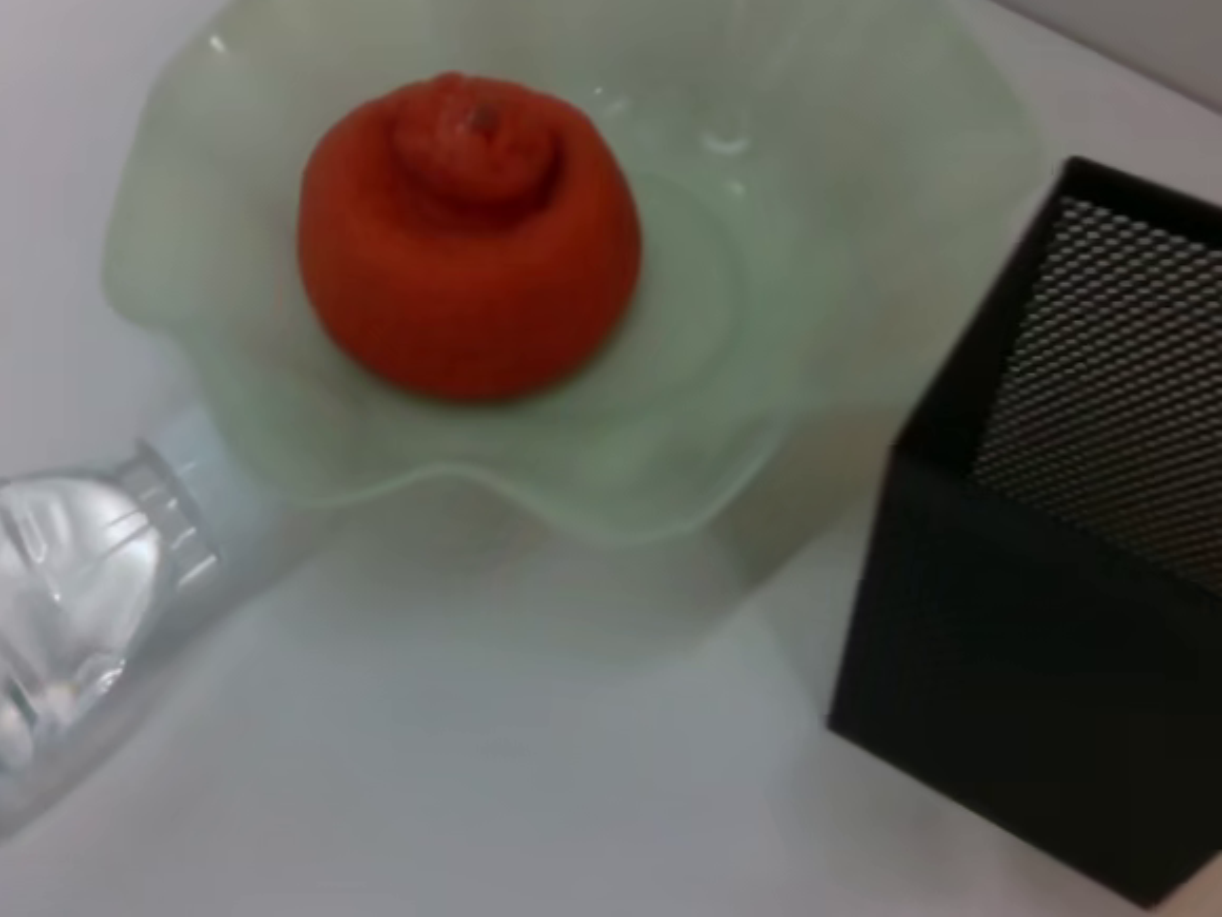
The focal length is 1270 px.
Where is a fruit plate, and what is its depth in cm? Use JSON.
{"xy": [831, 157], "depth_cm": 35.1}
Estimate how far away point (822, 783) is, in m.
0.27
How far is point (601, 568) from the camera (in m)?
0.30
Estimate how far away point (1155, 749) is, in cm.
20.8
